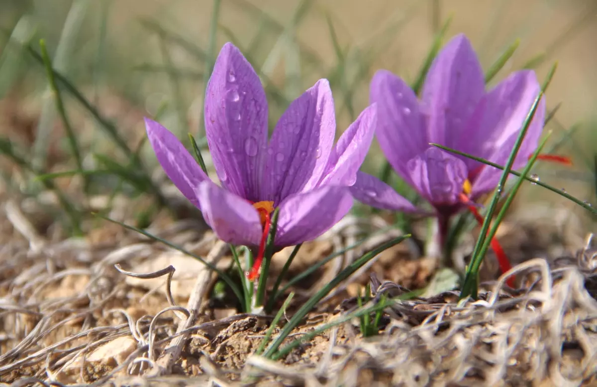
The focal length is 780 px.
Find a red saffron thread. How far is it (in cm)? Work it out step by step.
Location: (493, 243)
Edges: (463, 193), (513, 287)
Size in the image = √((513 − 463)² + (287 − 193)²) = 106 px
Actual size ≈ 2.6 cm
Distance = focal length × actual size ÷ size in the image = 780 × 2.6 ÷ 106 = 19.1 cm
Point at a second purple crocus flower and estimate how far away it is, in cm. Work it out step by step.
Location: (266, 163)
Edges: (147, 127), (352, 183)
Size in the image = √((352 − 147)² + (183 − 127)²) = 213 px
Actual size ≈ 4.8 cm
Distance = focal length × actual size ÷ size in the image = 780 × 4.8 ÷ 213 = 17.6 cm
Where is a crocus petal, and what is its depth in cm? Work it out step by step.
Location: (237, 123)
Edges: (230, 43), (243, 197)
Size in the image = √((243 − 230)² + (197 − 43)²) = 155 px
Actual size ≈ 3.5 cm
Distance = focal length × actual size ÷ size in the image = 780 × 3.5 ÷ 155 = 17.6 cm
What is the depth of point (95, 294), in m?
0.206
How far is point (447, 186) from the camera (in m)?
0.188
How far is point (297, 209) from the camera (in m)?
0.162
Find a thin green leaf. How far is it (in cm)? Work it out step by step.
Location: (478, 257)
Edges: (460, 299), (548, 133)
Size in the image = √((548 − 460)² + (299 − 133)²) = 188 px
Actual size ≈ 4.2 cm
Distance = focal length × actual size ÷ size in the image = 780 × 4.2 ÷ 188 = 17.4 cm
